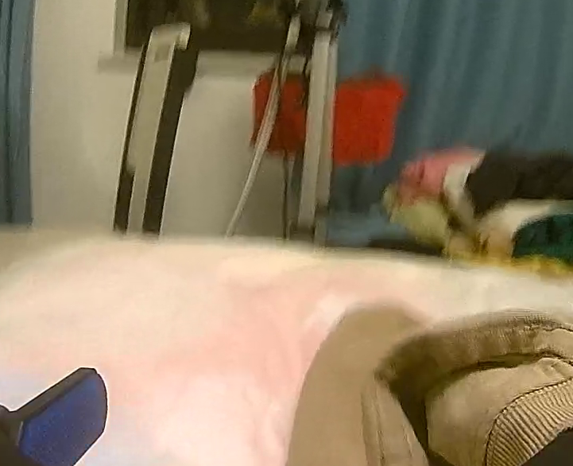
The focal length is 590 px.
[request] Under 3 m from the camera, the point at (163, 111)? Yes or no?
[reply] yes
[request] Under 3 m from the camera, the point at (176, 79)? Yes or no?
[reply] yes
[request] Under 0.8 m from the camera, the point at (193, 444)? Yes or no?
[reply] yes
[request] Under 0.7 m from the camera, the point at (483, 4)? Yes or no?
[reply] no
